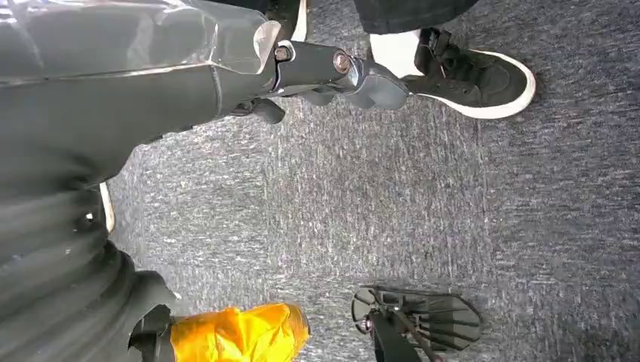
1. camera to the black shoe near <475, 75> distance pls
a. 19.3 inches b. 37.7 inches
a
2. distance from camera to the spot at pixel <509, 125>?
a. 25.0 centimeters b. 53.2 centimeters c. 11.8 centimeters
b
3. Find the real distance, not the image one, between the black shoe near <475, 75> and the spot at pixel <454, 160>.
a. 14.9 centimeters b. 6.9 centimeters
a
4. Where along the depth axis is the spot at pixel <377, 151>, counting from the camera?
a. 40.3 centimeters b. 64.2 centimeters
b
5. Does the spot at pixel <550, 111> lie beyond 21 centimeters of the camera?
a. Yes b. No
a
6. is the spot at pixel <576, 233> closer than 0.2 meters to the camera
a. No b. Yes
a
